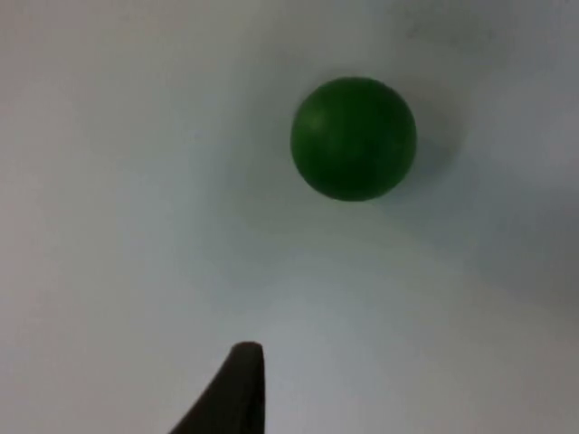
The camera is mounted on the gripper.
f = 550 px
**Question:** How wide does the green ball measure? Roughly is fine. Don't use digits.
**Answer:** four centimetres

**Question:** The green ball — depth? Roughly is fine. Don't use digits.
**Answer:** nineteen centimetres

